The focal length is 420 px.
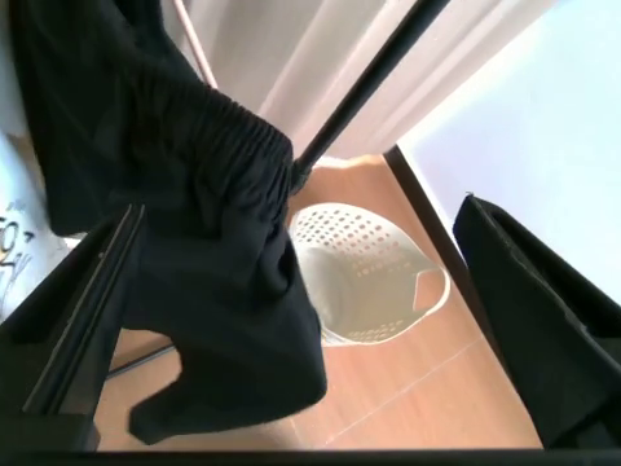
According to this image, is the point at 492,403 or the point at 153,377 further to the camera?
the point at 492,403

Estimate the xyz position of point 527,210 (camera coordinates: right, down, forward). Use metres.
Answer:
(0.676, -0.072, 1.385)

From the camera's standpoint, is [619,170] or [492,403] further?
[492,403]

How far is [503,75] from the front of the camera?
52.37 inches

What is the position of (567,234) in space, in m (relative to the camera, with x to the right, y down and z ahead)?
(0.754, 0.006, 1.311)

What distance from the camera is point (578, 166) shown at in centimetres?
123.6

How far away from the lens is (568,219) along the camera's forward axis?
1.295 meters

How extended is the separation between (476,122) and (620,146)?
41.0 centimetres

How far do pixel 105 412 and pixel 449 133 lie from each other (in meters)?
1.406

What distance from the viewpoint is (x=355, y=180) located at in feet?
5.465

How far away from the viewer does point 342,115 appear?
1.425 feet

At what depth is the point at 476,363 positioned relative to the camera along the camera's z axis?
5.318 ft

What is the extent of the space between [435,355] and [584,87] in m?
0.961

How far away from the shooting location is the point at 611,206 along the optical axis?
1202 millimetres

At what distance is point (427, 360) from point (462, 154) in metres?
0.743

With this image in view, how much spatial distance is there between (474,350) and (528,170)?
703mm

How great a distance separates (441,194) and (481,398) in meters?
0.754

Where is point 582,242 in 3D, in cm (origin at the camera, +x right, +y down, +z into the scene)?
(78.0, 2.8, 128.1)

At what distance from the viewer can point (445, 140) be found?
156.1 cm

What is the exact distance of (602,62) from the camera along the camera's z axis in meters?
1.133
